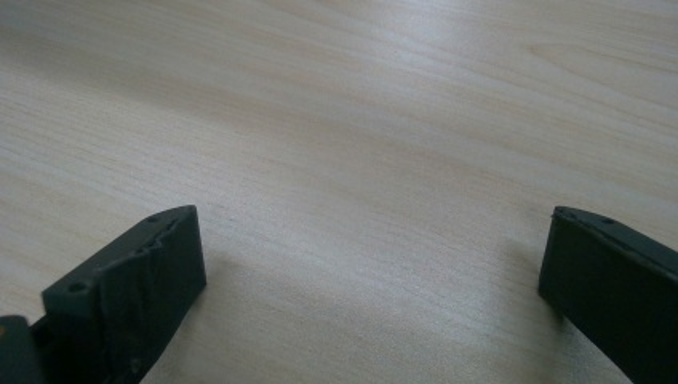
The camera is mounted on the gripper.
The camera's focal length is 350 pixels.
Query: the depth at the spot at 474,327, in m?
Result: 0.096 meters
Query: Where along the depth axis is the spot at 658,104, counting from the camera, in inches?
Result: 5.1 inches
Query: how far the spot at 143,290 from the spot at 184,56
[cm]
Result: 10.7 centimeters
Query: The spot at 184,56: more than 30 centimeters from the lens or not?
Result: no
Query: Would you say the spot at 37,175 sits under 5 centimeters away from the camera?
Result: no
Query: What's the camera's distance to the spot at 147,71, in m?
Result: 0.135 meters
